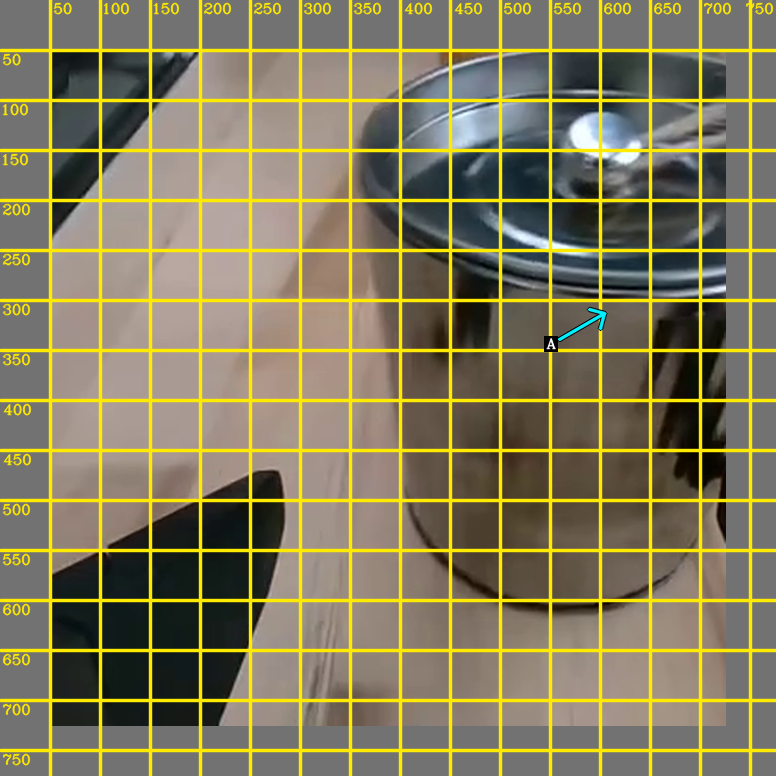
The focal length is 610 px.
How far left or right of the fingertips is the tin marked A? 7 millimeters right
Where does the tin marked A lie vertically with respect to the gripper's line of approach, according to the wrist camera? 38 millimeters up
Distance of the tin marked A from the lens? 74 millimeters
